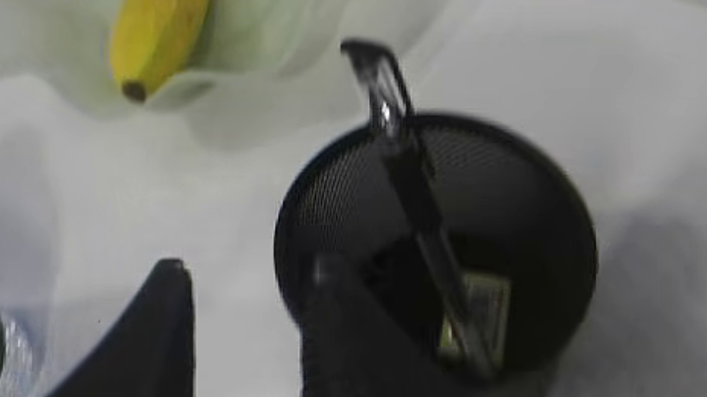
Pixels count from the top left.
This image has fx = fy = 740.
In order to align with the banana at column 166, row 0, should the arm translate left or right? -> My answer: left.
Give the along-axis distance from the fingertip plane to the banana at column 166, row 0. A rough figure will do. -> Around 25 cm to go.
